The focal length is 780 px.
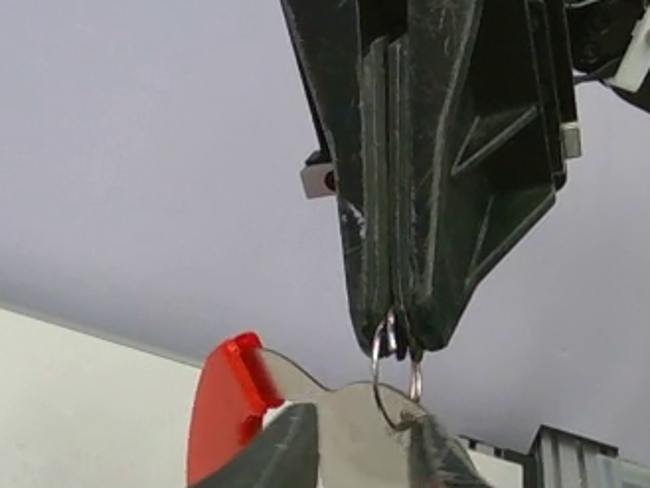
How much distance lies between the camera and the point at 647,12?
10.95 inches

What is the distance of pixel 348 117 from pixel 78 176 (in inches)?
28.25

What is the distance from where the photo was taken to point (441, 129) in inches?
6.15

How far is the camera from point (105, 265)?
86.7 cm

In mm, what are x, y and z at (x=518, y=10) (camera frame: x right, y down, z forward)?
(43, -51, 176)

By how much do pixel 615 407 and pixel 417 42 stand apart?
75.3 cm

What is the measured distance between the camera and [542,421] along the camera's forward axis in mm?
839

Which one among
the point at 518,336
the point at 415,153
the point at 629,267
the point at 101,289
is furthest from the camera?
the point at 101,289

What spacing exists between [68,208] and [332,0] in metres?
0.734

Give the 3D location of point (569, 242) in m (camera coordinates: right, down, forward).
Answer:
(0.240, -0.002, 0.750)

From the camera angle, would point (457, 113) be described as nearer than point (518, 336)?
Yes

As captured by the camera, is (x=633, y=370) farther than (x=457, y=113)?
Yes

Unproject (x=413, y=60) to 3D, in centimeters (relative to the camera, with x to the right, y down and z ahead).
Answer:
(1.8, -3.6, 15.9)

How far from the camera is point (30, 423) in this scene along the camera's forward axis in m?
0.706

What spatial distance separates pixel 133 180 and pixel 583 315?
480mm

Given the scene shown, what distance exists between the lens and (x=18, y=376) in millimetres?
758

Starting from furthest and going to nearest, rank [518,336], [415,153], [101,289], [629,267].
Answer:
1. [101,289]
2. [518,336]
3. [629,267]
4. [415,153]

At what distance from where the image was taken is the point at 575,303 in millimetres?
775

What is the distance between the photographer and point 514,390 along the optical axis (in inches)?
32.70

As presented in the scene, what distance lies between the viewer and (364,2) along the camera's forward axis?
0.168 meters

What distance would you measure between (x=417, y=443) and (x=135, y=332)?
2.650ft

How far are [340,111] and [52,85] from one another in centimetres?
69.8
